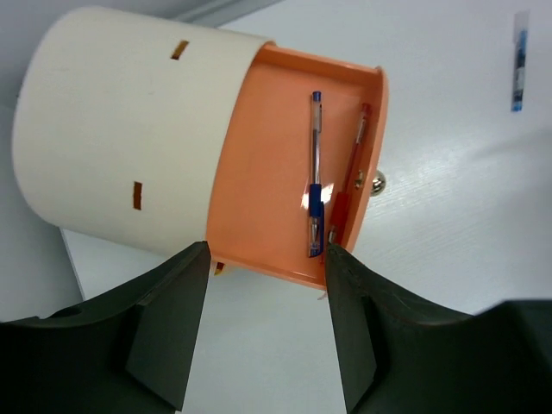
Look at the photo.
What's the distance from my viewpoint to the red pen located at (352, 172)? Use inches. 12 inches
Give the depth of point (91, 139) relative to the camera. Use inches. 10 inches
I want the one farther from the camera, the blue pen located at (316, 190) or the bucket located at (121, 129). the blue pen
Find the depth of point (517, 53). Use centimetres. 47 centimetres
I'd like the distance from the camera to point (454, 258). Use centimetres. 46 centimetres
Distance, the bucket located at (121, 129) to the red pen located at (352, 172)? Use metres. 0.19 metres
